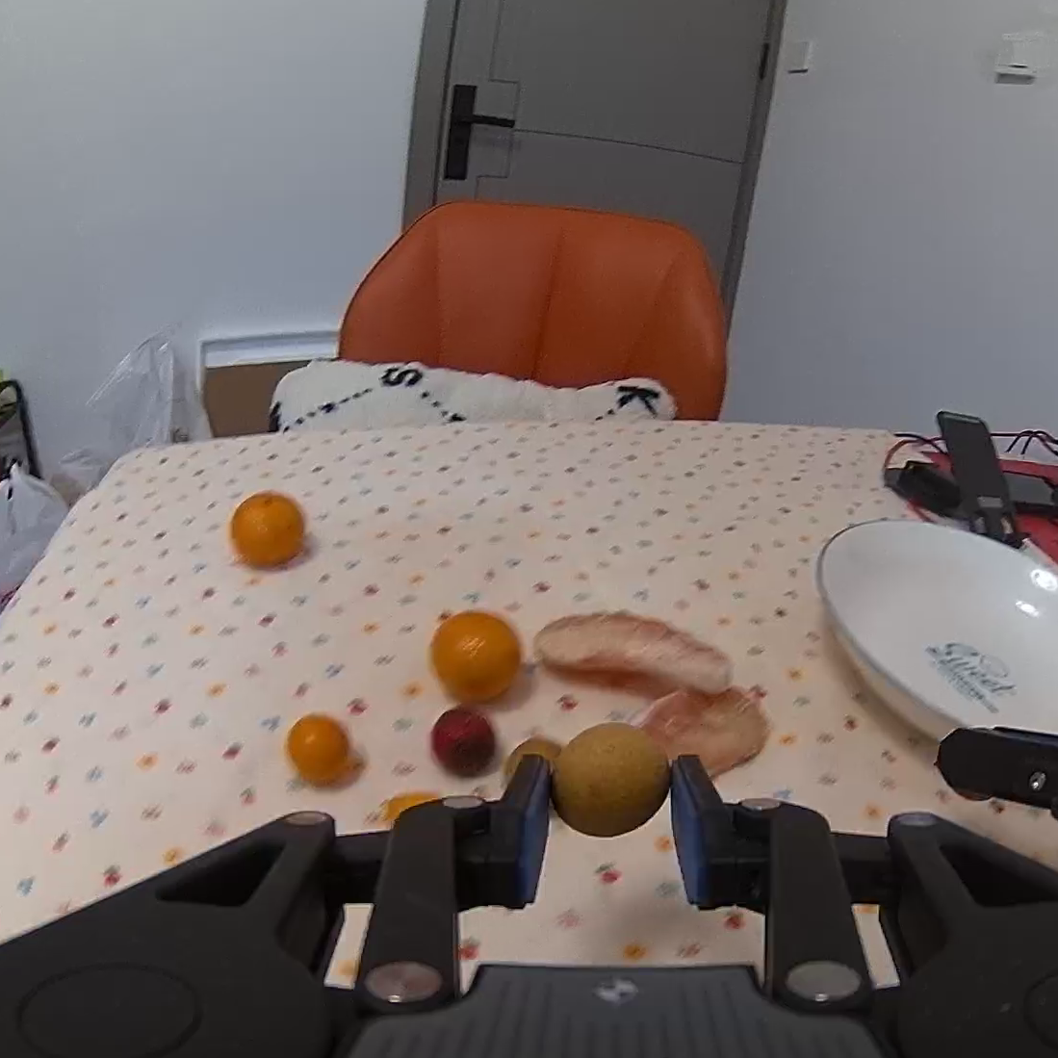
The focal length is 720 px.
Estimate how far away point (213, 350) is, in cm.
143.8
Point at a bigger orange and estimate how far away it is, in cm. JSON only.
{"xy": [475, 655], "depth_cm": 28.0}
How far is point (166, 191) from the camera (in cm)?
118.7
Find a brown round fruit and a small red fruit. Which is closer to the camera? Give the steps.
Brown round fruit: at (608, 778), depth ~ 14.9 cm
Small red fruit: at (464, 739), depth ~ 25.7 cm
Compare the depths: 14.9 < 25.7
Answer: brown round fruit
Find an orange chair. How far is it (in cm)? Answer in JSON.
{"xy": [545, 306], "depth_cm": 85.2}
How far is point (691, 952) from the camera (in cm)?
21.1
